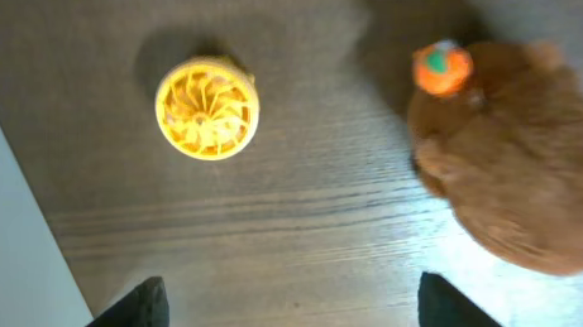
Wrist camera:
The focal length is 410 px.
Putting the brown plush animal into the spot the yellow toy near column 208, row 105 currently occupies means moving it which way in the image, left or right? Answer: left
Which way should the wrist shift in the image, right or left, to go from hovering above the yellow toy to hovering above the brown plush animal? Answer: right
